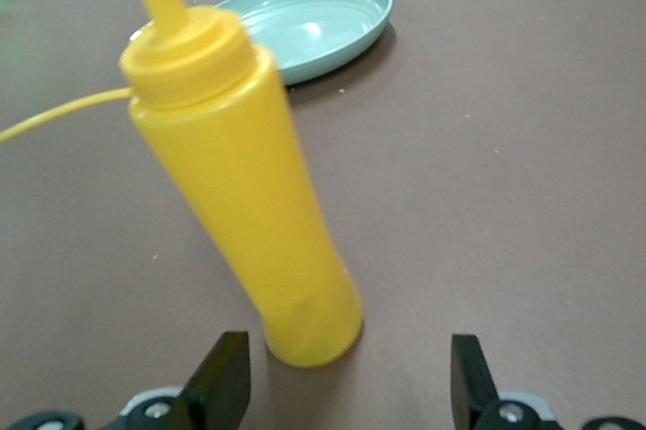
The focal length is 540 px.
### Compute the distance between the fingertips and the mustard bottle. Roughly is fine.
Right now, the mustard bottle is 0.09 m from the gripper tips.

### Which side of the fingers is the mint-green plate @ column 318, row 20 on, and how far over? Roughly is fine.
The left/right gap between the gripper fingers and the mint-green plate measures 0.05 m left.

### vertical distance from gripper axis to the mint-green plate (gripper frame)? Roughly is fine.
In the end effector frame, the vertical misalignment between the approach axis and the mint-green plate is 0.15 m up.

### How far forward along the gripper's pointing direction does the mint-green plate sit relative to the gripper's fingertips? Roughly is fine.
Counting only the direction the gripper points, the mint-green plate is ahead of the jaw tips by 0.37 m.

